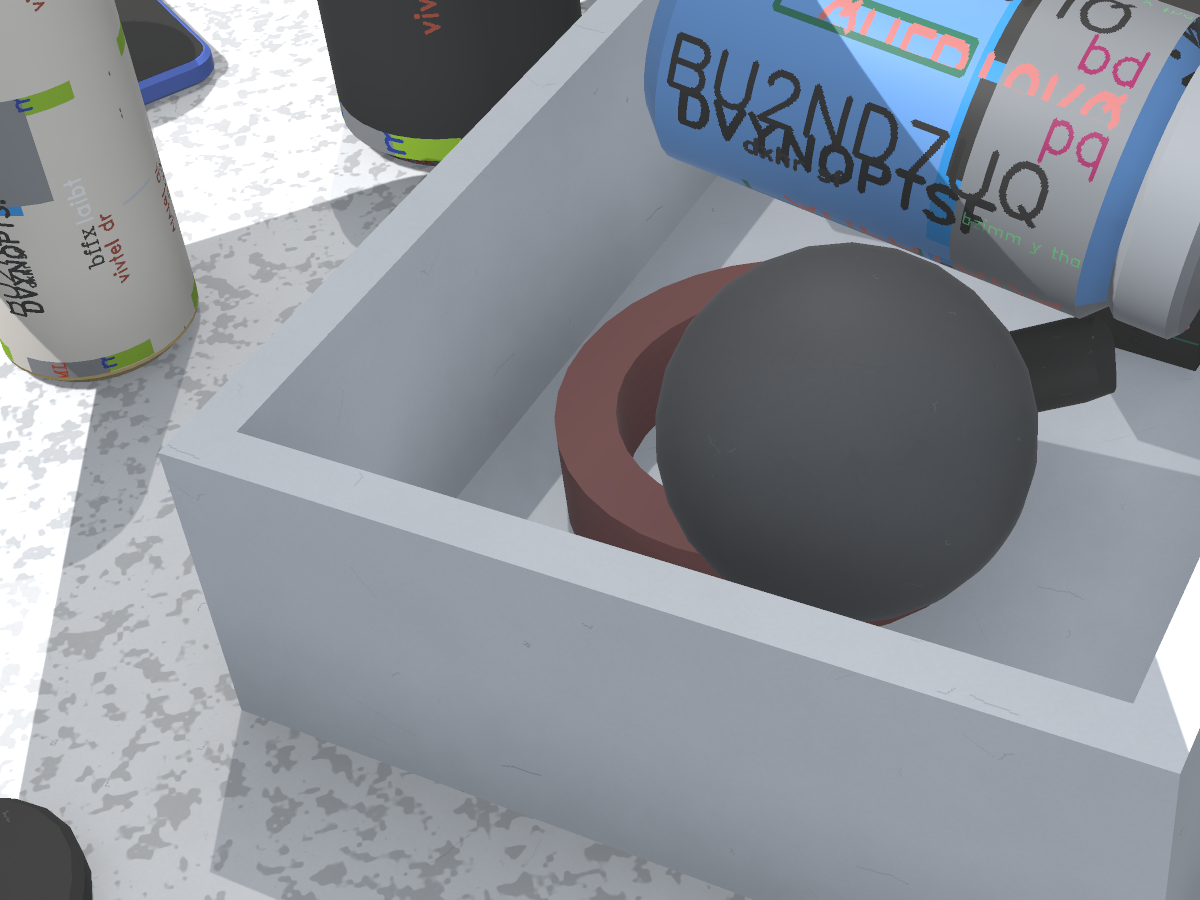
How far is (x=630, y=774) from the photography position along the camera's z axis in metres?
0.403

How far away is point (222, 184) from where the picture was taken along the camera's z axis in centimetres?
61.6

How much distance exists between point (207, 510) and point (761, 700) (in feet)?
0.392

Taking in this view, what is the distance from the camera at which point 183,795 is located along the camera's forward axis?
44.5cm

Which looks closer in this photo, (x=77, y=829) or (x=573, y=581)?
(x=573, y=581)

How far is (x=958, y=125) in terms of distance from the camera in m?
0.414

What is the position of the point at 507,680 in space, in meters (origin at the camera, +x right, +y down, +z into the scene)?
(-0.018, 0.044, 0.403)

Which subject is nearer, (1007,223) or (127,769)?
(1007,223)

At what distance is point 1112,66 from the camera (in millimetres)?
407

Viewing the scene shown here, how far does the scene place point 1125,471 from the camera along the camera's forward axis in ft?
1.587

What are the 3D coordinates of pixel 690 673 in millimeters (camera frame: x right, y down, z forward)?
(16, 39, 373)

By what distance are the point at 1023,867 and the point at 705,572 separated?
108mm

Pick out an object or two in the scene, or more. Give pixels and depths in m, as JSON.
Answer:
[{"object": "ball", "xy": [847, 431], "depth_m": 0.376}]

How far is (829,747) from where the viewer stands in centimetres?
36.8

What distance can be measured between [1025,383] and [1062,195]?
40 mm

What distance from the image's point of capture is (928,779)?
360 mm

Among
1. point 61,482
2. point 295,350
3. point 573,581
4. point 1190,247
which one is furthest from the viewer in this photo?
point 61,482

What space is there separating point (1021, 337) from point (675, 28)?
0.319 feet
